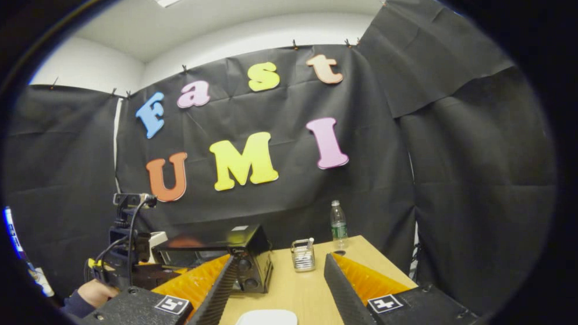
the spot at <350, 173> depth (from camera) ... 36 inches
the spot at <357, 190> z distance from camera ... 35 inches
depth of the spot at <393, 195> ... 33 inches
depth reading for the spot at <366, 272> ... 4 inches
